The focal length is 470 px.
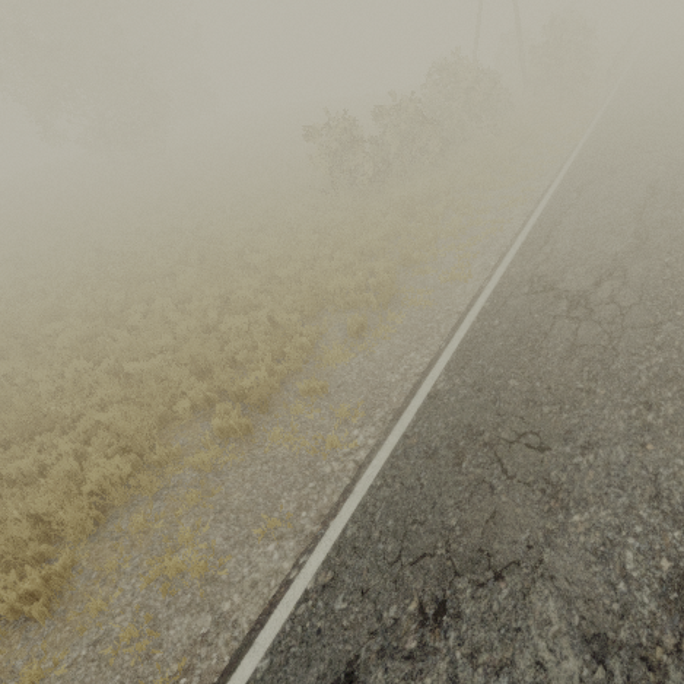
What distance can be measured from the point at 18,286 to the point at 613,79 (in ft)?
109

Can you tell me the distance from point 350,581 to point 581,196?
12.7 m

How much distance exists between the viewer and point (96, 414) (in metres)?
8.03

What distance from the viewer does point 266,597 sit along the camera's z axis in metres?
4.81

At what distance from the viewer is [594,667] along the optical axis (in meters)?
3.71

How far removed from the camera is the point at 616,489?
5.19m

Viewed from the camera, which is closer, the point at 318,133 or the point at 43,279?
the point at 43,279

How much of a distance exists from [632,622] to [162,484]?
18.5 ft

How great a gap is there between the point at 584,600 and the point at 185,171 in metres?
30.1

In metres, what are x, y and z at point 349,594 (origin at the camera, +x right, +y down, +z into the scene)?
(0.07, 2.61, 4.58)

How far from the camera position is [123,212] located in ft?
71.8

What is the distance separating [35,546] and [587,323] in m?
9.03

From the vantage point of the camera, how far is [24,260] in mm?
17803

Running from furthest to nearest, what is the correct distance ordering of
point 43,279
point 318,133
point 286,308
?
point 318,133 > point 43,279 > point 286,308

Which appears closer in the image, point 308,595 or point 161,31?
point 308,595

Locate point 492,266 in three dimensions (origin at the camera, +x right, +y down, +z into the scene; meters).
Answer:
(3.39, -1.66, 11.17)

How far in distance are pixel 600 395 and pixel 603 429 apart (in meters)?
0.69

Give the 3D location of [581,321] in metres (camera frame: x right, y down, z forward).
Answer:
(4.00, -0.29, 8.23)

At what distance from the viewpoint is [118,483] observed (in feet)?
20.6

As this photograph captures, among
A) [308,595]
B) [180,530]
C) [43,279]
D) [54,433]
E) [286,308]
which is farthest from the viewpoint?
[43,279]

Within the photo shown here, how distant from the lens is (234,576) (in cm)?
512

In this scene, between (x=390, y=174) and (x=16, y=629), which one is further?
(x=390, y=174)

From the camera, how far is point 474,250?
12.2m
